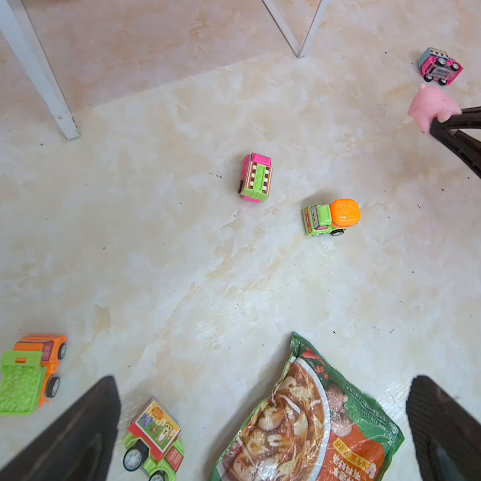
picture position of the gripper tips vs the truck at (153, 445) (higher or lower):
higher
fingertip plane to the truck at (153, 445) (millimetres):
72
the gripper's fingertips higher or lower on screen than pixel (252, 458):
higher
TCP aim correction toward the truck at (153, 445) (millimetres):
left: 78 / down: 155
